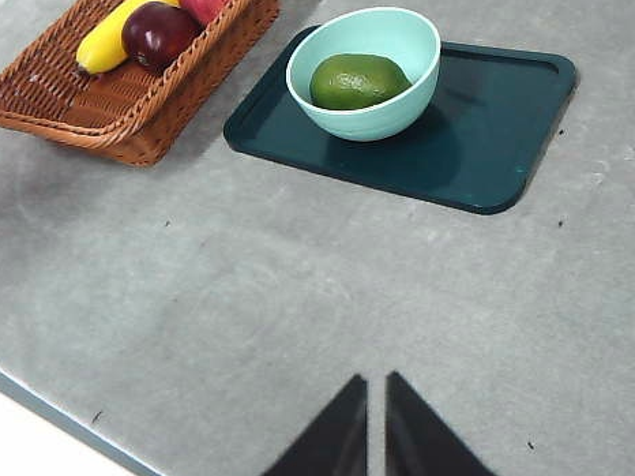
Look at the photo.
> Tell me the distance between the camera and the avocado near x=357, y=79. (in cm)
46.2 cm
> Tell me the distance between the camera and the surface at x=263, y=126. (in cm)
54.1 cm
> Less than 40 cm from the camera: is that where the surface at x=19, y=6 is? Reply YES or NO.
NO
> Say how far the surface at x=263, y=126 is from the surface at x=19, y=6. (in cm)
47.0 cm
